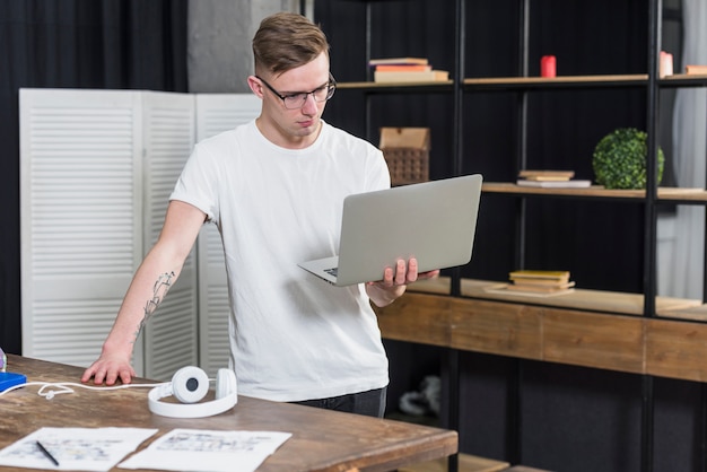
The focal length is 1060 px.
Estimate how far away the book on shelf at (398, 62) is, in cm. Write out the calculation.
Endpoints: (368, 62), (428, 61)
True span: about 25.8 cm
Span in the image = sqrt((428 - 368)^2 + (62 - 61)^2) = 60 px
Depth = focal length * true span / span in the image = 1060 * 25.8 / 60 = 455.8 cm
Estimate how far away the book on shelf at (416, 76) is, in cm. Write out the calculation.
Endpoints: (374, 77), (448, 76)
True span: about 31.9 cm
Span in the image = sqrt((448 - 374)^2 + (77 - 76)^2) = 74 px
Depth = focal length * true span / span in the image = 1060 * 31.9 / 74 = 456.9 cm
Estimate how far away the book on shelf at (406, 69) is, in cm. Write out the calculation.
Endpoints: (374, 68), (431, 68)
True span: about 24.6 cm
Span in the image = 431 - 374 = 57 px
Depth = focal length * true span / span in the image = 1060 * 24.6 / 57 = 457.5 cm
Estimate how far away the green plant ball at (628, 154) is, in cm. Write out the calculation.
Endpoints: (592, 158), (664, 158)
True span: about 27.9 cm
Span in the image = 664 - 592 = 72 px
Depth = focal length * true span / span in the image = 1060 * 27.9 / 72 = 410.8 cm
